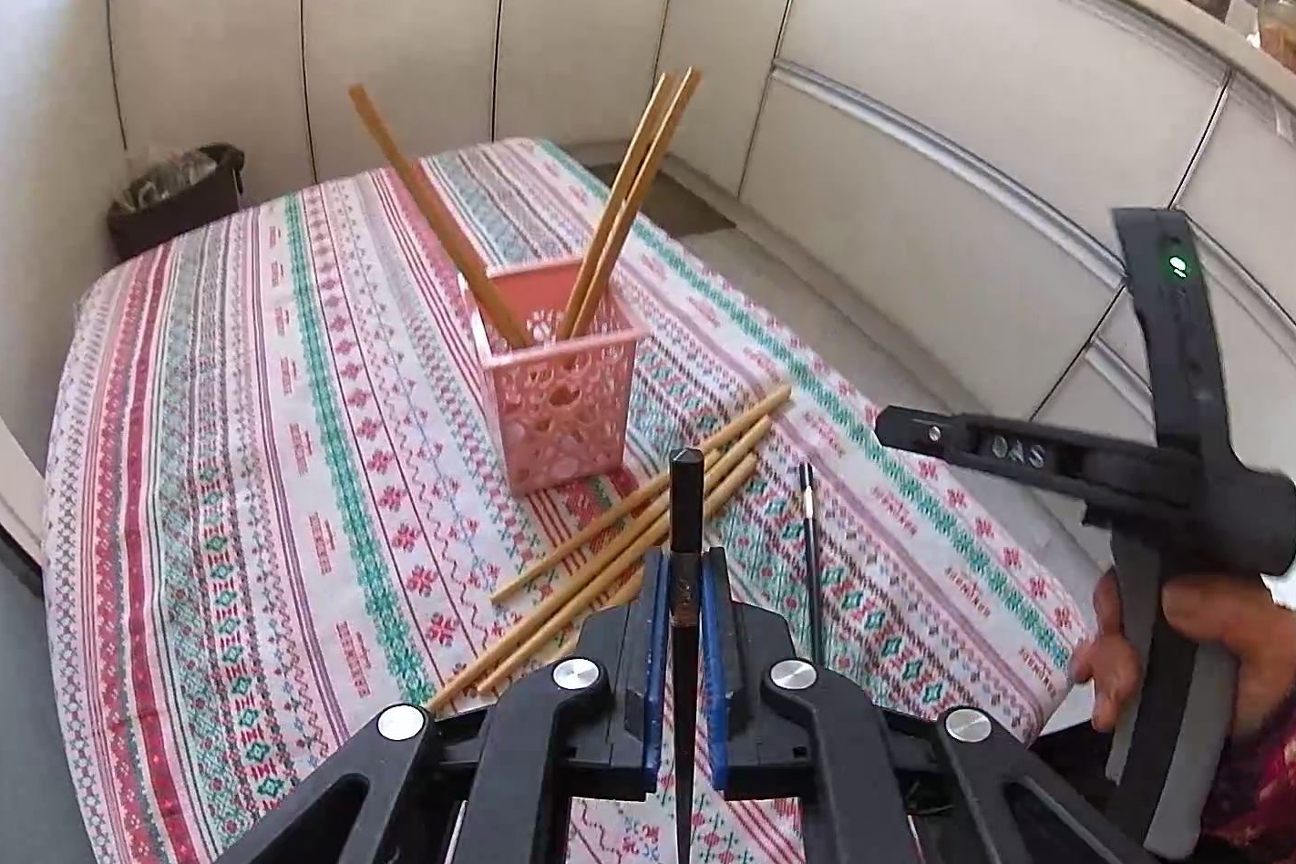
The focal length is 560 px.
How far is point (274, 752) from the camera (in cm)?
17.7
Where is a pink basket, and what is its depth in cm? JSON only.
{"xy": [554, 397], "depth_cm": 26.5}
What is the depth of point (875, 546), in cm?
32.2
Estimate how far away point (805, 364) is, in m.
0.422
